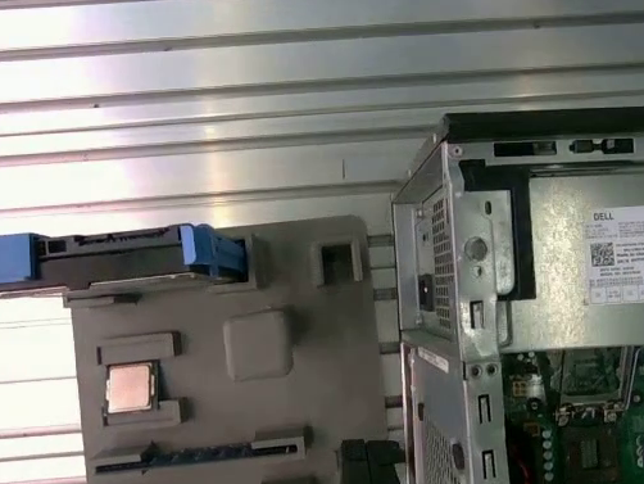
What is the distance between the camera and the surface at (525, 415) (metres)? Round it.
0.35 metres
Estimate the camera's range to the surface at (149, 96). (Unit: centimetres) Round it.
39 centimetres
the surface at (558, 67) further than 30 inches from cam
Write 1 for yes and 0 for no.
0
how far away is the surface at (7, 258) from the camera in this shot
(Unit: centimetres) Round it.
22 centimetres
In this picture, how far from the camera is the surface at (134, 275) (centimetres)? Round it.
22 centimetres
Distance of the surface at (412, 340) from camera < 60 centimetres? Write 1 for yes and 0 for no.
1
